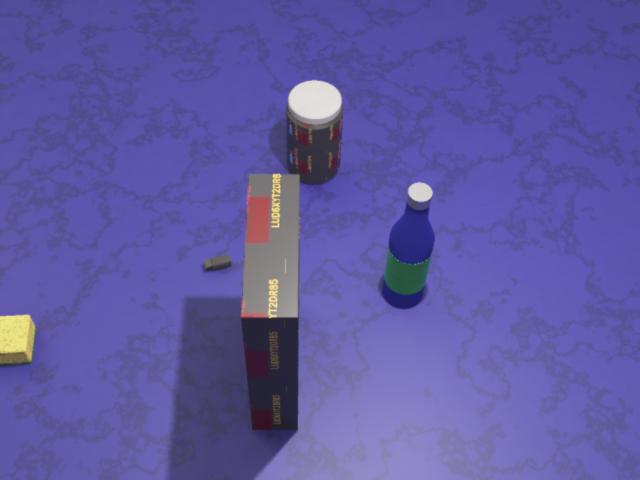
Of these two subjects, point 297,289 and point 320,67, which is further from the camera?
point 320,67

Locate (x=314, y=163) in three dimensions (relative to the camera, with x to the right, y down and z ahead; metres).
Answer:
(-0.008, -0.117, 1.362)

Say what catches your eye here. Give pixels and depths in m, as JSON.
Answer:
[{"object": "plug", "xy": [217, 262], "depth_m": 1.298}, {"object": "jar", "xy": [314, 131], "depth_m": 1.303}]

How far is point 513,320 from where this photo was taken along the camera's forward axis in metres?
1.271

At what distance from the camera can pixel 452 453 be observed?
3.782ft

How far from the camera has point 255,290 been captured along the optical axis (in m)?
0.951

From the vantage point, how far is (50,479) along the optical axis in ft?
3.681

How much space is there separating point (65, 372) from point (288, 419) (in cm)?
31.6

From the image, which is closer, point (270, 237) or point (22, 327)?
point (270, 237)

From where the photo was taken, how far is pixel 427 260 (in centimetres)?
119.3

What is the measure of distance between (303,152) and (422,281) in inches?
10.87

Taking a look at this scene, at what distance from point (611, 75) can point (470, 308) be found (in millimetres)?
563

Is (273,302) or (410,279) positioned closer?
(273,302)

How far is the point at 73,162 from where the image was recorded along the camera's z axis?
1424 millimetres

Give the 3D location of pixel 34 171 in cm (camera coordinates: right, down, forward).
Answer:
(-45.2, -10.8, 141.2)

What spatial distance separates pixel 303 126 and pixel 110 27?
1.700ft

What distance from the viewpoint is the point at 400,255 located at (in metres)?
1.176

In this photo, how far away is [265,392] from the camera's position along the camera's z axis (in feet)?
3.528
